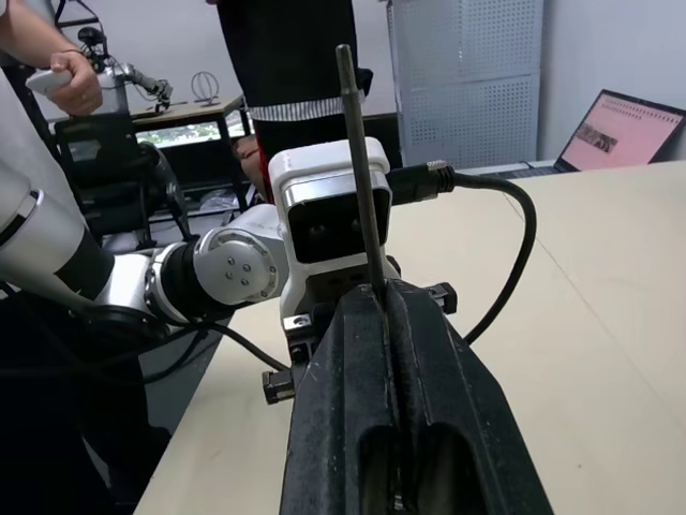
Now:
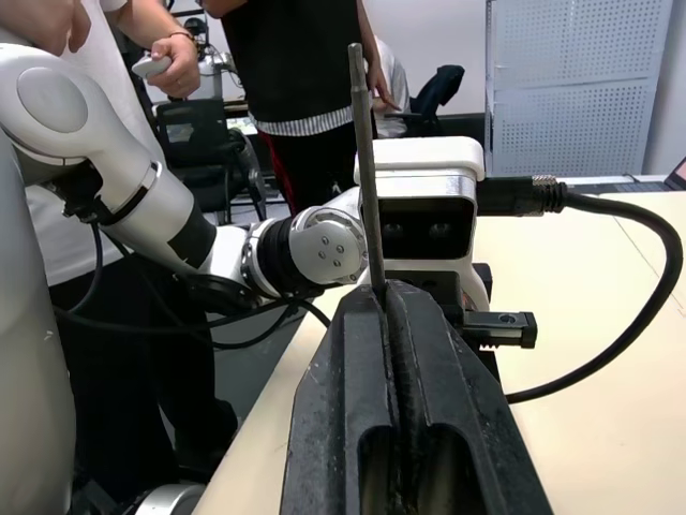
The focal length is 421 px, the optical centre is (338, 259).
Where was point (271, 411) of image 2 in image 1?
[194, 429]
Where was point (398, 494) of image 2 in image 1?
on the gripper
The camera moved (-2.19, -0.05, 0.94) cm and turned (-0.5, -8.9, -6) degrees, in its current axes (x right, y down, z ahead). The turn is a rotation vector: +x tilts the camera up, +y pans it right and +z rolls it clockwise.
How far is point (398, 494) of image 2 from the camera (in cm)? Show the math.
Match in image 1: it moves with the camera, so can't triangulate
Depth by eye: about 6.2 cm
